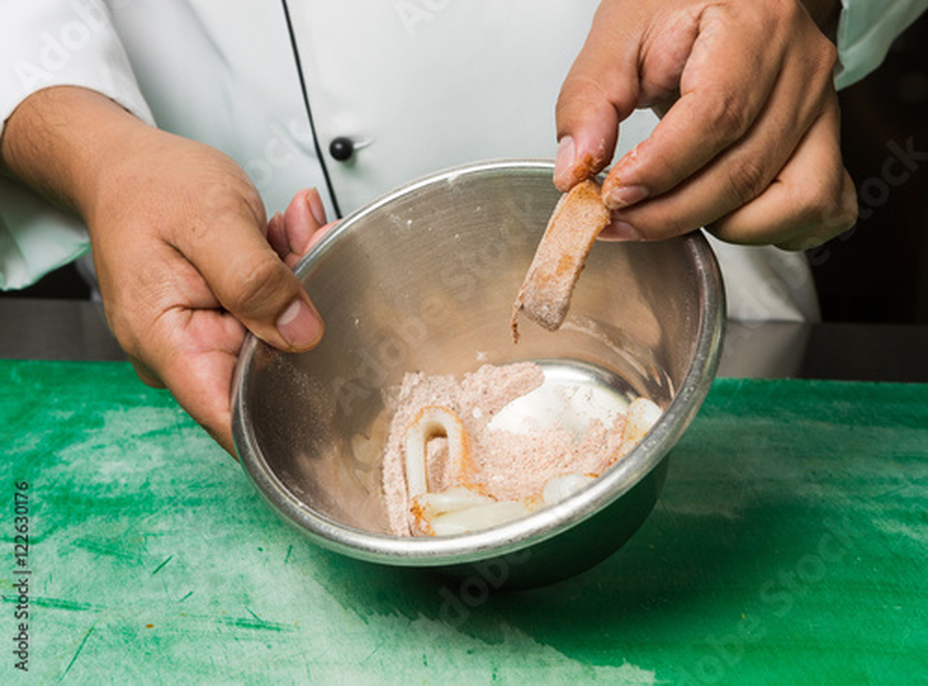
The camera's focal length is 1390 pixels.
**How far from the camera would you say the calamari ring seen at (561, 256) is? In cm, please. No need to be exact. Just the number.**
49

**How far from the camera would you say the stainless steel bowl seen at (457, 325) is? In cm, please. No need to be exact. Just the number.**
60

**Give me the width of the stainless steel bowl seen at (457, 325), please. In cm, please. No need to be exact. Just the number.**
20

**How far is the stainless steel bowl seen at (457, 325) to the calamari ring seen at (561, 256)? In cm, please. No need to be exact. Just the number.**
12

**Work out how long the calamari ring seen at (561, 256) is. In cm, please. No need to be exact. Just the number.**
6

